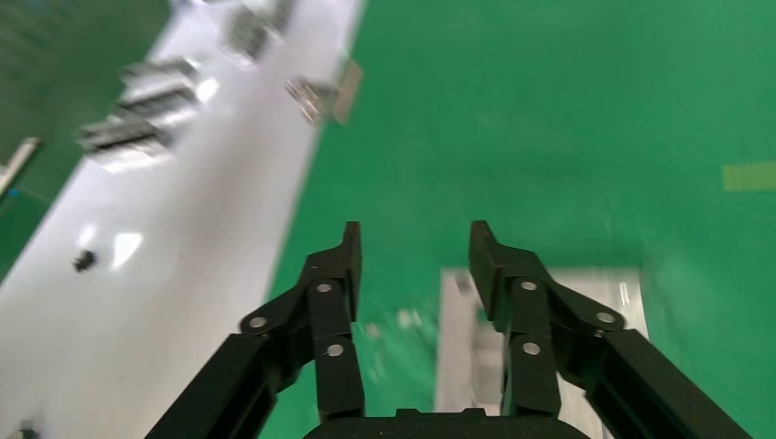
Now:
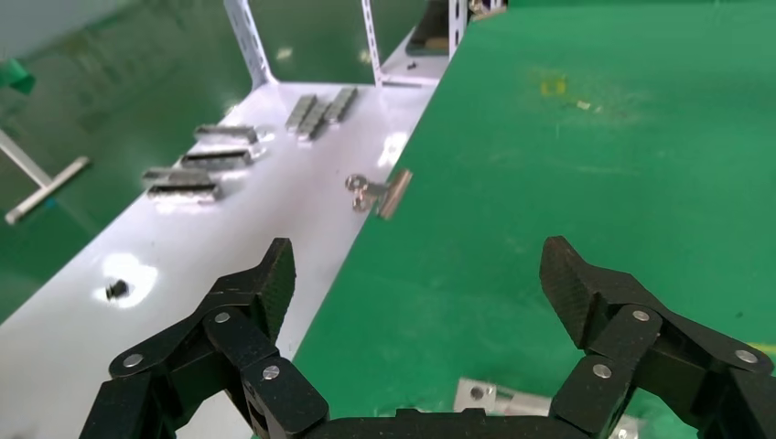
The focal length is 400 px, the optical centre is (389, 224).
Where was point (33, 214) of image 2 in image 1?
[1, 208]
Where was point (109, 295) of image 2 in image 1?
[79, 268]
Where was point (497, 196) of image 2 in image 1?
[458, 70]
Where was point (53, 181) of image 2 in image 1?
[8, 169]
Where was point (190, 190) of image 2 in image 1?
[132, 142]
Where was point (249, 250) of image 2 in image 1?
[210, 191]
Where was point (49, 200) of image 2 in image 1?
[12, 190]
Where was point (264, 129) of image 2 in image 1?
[196, 56]
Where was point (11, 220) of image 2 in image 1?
out of view
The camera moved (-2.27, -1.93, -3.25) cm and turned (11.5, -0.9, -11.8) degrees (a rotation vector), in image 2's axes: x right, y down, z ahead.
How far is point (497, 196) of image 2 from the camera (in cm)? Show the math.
Same point in image 1: (458, 70)
Lens distortion: small
Without the rotation = (458, 70) rotated by (-11.5, 0.9, 11.8) degrees = (481, 173)
Shift in y = 173 - 196 = -23 px
Pixels from centre = 173 - 224 = -51 px
Depth = (focal length * move down - pixels from centre * move ahead) / shift = (400 * (-1.93) - (-51) * (-3.25)) / (-23) = (-772 - 165.75) / (-23) = -937.75 / (-23) = 40.8 cm
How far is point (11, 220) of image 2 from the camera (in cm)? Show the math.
Same point in image 1: out of view, so can't triangulate
Depth: about 167.7 cm
